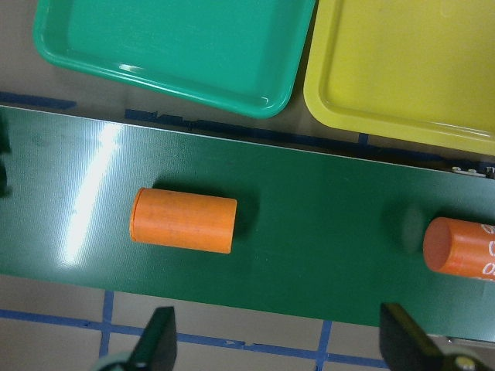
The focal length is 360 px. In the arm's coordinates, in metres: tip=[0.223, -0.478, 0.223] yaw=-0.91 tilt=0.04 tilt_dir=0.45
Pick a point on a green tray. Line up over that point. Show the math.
Green tray: pixel (227, 56)
Going straight down, the gripper lands at: (261, 238)
Offset right in the image: about -0.028 m
Offset up in the image: about 0.174 m
Image right, in the arm's axes = (cos(yaw), sin(yaw)) = (cos(-0.91), sin(-0.91)) = (0.614, -0.790)
Image up, in the arm's axes = (-sin(yaw), cos(yaw)) = (0.790, 0.614)
Move = offset right * image right + offset up * image up = -0.028 * (0.614, -0.790) + 0.174 * (0.790, 0.614) = (0.120, 0.129) m
New position = tip + move = (0.223, -0.478) + (0.120, 0.129) = (0.343, -0.349) m
Length of the move = sqrt(0.120^2 + 0.129^2) = 0.176 m
Lined up before the move (within 0.02 m)? 0.176 >= 0.02, so no
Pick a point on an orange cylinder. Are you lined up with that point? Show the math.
Orange cylinder: pixel (167, 218)
Going straight down, the gripper lands at: (261, 238)
Offset right in the image: about -0.076 m
Offset up in the image: about 0.025 m
Image right, in the arm's axes = (cos(yaw), sin(yaw)) = (cos(-0.91), sin(-0.91)) = (0.614, -0.790)
Image up, in the arm's axes = (-sin(yaw), cos(yaw)) = (0.790, 0.614)
Move = offset right * image right + offset up * image up = -0.076 * (0.614, -0.790) + 0.025 * (0.790, 0.614) = (-0.027, 0.075) m
New position = tip + move = (0.223, -0.478) + (-0.027, 0.075) = (0.196, -0.403) m
Length of the move = sqrt((-0.027)^2 + 0.075^2) = 0.080 m
Lined up (within 0.02 m)? 0.080 >= 0.02, so no
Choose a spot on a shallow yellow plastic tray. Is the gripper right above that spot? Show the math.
Shallow yellow plastic tray: pixel (401, 69)
Going straight down, the gripper lands at: (261, 238)
Offset right in the image: about 0.146 m
Offset up in the image: about 0.157 m
Image right, in the arm's axes = (cos(yaw), sin(yaw)) = (cos(-0.91), sin(-0.91)) = (0.614, -0.790)
Image up, in the arm's axes = (-sin(yaw), cos(yaw)) = (0.790, 0.614)
Move = offset right * image right + offset up * image up = 0.146 * (0.614, -0.790) + 0.157 * (0.790, 0.614) = (0.214, -0.019) m
New position = tip + move = (0.223, -0.478) + (0.214, -0.019) = (0.437, -0.497) m
Length of the move = sqrt(0.214^2 + (-0.019)^2) = 0.215 m
Lined up (within 0.02 m)? 0.215 >= 0.02, so no
